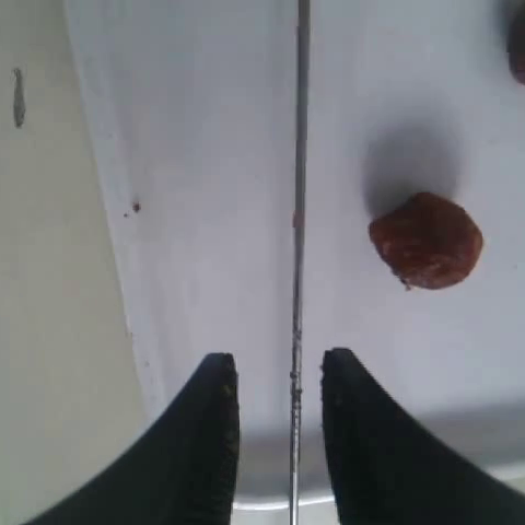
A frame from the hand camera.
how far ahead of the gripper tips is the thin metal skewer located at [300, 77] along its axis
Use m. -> 0.036
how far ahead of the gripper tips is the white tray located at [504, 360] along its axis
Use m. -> 0.035
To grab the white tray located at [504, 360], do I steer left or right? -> right
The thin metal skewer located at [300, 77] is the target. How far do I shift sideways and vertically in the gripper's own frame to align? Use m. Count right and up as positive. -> [0.006, 0.065]
